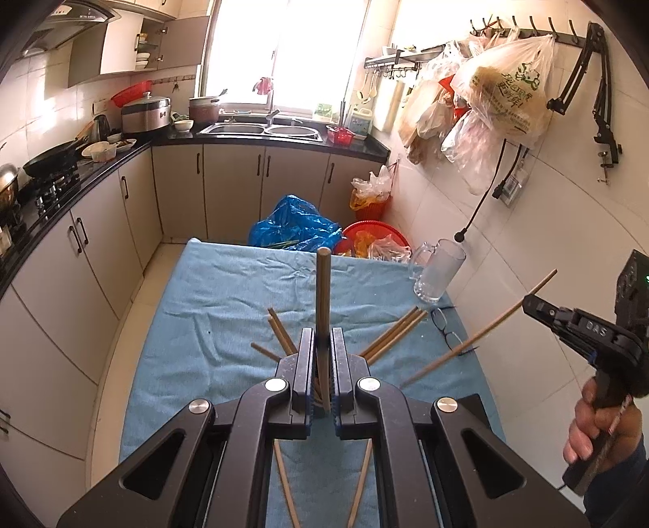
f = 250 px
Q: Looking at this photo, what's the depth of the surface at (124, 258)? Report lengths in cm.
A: Roughly 103.0 centimeters from the viewpoint.
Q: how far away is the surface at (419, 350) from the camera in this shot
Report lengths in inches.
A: Maybe 18.9 inches.
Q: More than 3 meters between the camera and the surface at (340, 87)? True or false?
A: false
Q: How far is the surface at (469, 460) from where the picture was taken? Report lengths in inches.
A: Estimated at 1.6 inches.
